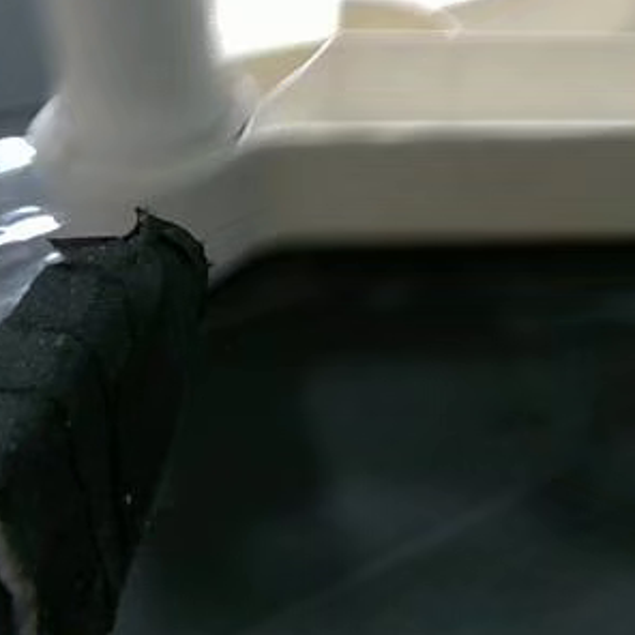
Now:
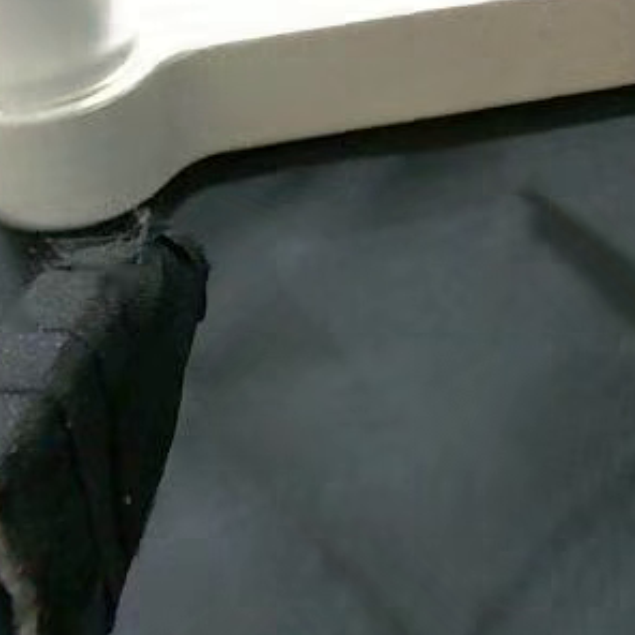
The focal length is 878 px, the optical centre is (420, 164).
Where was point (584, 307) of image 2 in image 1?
out of view
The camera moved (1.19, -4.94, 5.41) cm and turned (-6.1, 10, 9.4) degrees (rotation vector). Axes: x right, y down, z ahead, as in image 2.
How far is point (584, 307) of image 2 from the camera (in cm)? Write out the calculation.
Match in image 1: out of view, so can't triangulate
Estimated depth ≈ 20.3 cm
